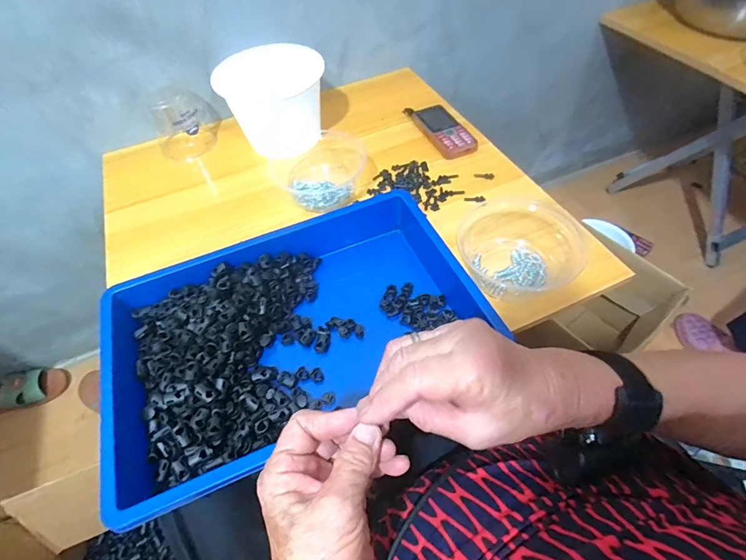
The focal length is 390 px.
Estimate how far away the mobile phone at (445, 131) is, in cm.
65.8
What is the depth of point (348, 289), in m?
0.400
